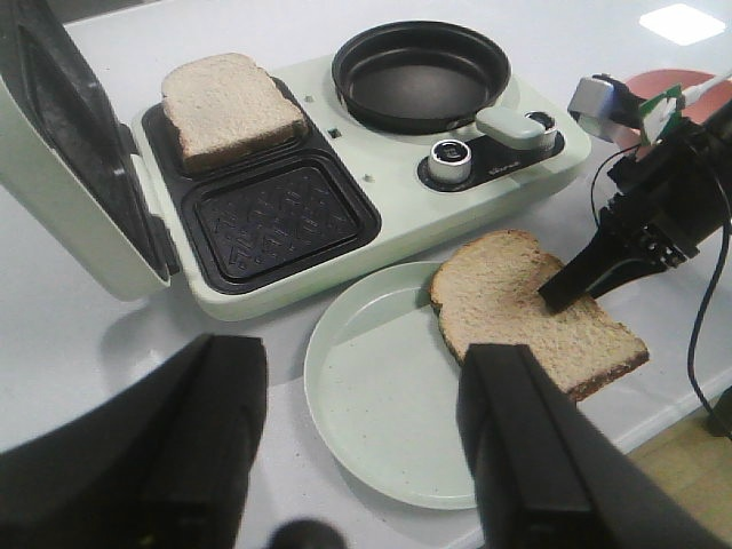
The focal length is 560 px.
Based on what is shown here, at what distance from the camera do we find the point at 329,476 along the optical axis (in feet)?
1.18

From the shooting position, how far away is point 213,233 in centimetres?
42.2

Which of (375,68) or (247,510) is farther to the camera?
(375,68)

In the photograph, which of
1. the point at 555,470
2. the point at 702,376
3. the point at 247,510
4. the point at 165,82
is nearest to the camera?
the point at 555,470

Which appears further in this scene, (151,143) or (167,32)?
(167,32)

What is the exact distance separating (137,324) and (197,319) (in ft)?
0.15

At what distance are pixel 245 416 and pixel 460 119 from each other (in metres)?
0.42

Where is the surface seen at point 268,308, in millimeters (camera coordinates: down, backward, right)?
(42, -400, -71)

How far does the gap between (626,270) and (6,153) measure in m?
0.36

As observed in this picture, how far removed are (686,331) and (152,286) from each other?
1.244 feet

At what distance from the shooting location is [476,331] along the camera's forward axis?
1.291 feet

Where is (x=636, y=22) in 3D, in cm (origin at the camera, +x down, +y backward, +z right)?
(-29.0, -72.3, 34.5)

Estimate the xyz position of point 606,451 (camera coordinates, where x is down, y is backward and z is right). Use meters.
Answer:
(0.029, -0.082, 0.035)

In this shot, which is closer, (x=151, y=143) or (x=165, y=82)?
(x=151, y=143)

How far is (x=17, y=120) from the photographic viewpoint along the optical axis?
240 millimetres

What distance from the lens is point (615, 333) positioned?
37.6 centimetres

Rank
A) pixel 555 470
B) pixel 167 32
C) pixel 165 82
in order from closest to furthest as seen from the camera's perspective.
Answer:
1. pixel 555 470
2. pixel 165 82
3. pixel 167 32

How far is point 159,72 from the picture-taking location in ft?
2.20

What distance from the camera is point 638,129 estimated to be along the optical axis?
39.7 cm

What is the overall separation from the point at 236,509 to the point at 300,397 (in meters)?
0.31

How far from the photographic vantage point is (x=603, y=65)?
2.171 ft

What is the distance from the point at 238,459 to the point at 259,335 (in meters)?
0.34

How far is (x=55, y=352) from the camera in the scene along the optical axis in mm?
428
